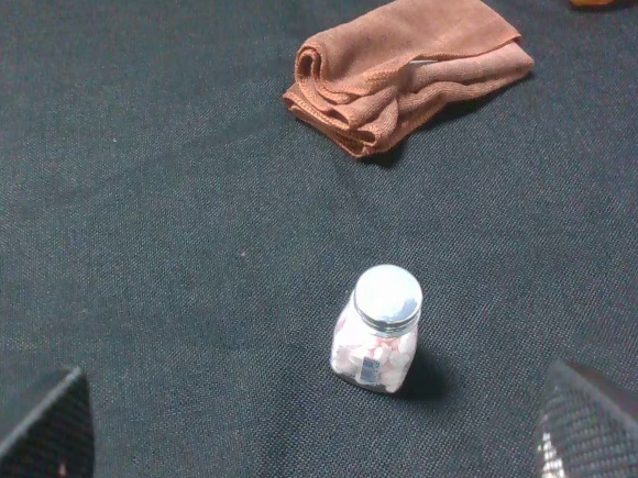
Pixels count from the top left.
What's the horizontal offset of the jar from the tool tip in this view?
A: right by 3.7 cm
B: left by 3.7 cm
A
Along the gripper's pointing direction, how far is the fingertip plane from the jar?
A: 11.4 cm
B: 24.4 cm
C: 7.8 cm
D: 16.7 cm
D
